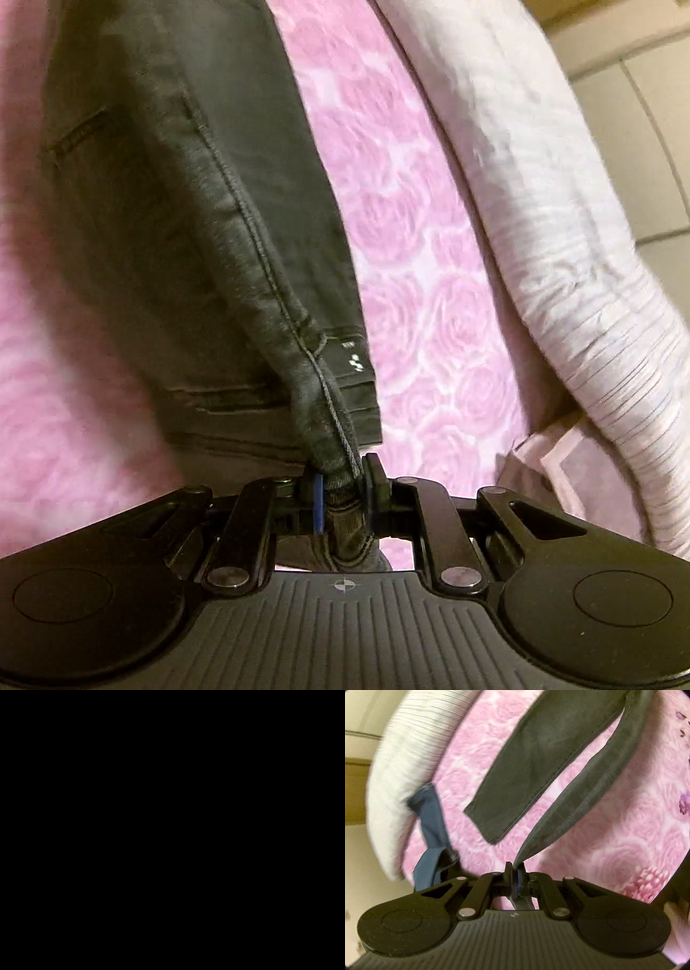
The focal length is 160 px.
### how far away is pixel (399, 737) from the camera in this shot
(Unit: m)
0.446 m

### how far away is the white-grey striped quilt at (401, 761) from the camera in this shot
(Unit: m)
0.451 m

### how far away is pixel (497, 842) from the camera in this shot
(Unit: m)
0.432 m

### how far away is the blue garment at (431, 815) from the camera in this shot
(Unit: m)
0.532 m

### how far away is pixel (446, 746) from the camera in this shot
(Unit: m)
0.484 m

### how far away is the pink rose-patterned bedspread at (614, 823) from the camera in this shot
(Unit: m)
0.306 m

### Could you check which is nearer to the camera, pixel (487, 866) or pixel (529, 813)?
Pixel (529, 813)

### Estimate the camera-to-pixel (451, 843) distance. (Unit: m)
0.512 m

